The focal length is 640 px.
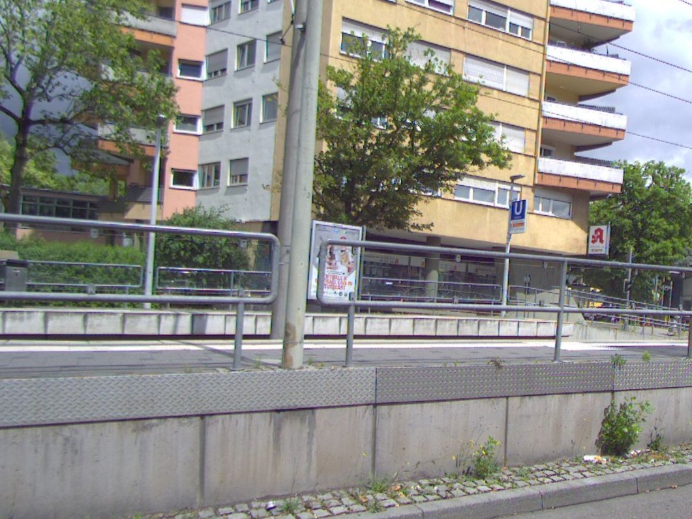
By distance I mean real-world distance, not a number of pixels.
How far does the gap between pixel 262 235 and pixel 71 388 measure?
145 cm

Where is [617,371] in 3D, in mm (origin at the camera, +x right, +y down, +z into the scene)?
(2510, 989, 5602)

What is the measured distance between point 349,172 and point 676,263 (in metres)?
18.6

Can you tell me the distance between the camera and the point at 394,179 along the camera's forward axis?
2445cm

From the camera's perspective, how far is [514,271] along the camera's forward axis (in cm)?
3309

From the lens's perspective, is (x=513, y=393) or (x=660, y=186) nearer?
(x=513, y=393)

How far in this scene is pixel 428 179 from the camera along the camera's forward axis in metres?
26.2

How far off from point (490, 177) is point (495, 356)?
2684 cm

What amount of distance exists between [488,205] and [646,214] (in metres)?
14.3

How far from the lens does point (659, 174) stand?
40.3m

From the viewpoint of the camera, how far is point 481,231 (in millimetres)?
31069

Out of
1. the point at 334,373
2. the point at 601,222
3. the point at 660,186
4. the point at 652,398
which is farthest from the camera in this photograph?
the point at 660,186

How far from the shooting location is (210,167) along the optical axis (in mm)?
34844

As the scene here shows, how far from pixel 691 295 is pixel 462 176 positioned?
25175 millimetres

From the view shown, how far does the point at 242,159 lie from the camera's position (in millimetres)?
32830

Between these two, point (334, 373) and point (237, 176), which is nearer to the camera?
point (334, 373)

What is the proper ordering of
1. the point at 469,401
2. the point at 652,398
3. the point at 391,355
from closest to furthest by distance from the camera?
the point at 469,401 → the point at 391,355 → the point at 652,398

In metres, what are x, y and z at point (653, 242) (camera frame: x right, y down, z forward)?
(18.90, -1.12, 37.36)

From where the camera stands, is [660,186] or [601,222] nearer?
[601,222]

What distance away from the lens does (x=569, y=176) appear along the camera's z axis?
106 feet

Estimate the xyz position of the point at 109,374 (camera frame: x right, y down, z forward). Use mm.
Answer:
(-1379, 662, 4036)

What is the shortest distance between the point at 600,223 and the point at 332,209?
15.4 metres

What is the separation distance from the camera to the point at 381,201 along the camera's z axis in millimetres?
24224
